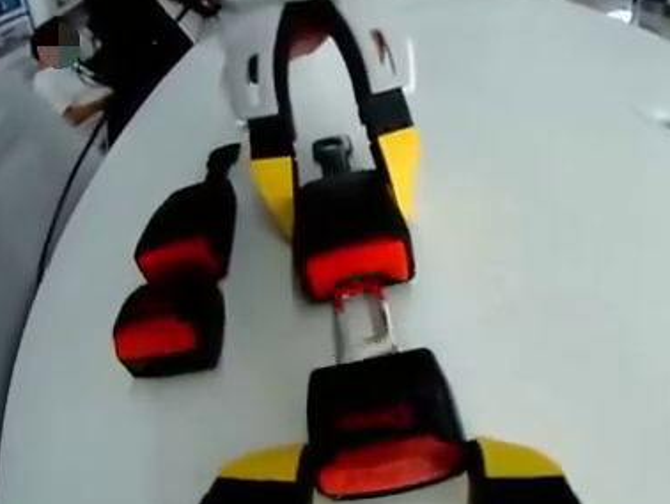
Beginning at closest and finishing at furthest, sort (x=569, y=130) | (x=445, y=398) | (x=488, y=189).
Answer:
1. (x=445, y=398)
2. (x=488, y=189)
3. (x=569, y=130)

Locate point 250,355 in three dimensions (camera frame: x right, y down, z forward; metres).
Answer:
(-0.039, 0.047, 0.164)

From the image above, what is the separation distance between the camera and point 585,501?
9.0cm

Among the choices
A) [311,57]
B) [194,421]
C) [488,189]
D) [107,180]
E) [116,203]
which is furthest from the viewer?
[311,57]

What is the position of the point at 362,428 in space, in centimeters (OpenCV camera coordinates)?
(0.7, 5.3, 10.5)

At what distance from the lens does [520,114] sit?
0.281m

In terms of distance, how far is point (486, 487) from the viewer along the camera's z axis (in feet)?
0.228

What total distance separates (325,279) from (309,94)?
0.275 metres

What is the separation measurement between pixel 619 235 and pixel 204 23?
53.89 inches

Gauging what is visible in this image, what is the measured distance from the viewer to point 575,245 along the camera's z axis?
6.80 inches

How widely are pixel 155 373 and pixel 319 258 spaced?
93 millimetres

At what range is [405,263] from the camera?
0.162 meters

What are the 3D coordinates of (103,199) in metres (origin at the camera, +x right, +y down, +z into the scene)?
(-0.225, -0.054, 0.312)

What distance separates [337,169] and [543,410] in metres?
0.187

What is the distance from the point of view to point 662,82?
13.49 inches

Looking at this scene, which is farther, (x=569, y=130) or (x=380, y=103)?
(x=569, y=130)

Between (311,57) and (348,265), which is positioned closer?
(348,265)

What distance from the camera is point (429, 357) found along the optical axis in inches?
4.96

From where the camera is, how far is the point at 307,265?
0.160 meters

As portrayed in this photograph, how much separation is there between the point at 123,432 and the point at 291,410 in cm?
8.9

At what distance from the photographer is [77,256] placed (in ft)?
0.842

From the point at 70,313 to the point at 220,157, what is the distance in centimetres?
16.8

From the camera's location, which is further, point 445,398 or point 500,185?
point 500,185
